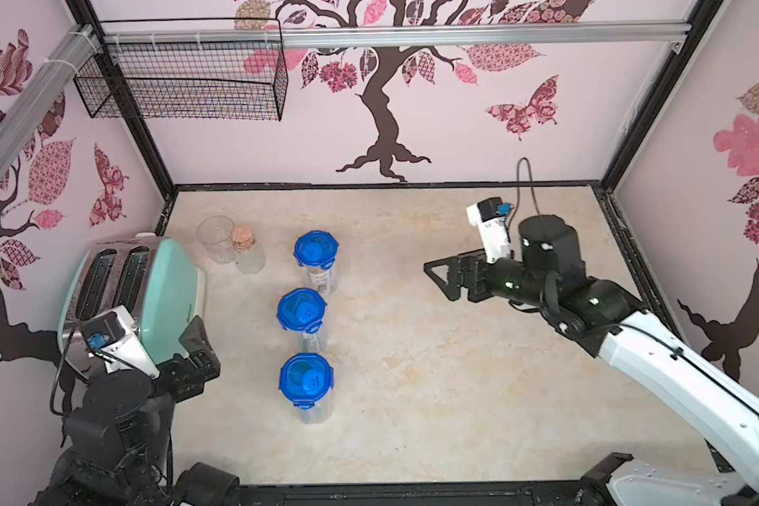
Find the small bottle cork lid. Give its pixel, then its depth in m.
(243, 238), 0.993 m
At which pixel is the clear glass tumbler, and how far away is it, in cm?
(216, 232), 108.8 cm
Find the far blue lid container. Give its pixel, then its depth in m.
(318, 252), 0.927 m
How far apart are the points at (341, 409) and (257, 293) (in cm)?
32.1
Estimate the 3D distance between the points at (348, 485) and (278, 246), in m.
0.542
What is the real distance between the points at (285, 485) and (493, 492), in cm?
35.5
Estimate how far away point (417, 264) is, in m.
1.088
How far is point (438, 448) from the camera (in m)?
0.825
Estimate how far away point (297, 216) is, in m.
1.183
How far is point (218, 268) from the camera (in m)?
1.082
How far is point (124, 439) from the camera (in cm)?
42.4
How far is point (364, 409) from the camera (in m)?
0.867
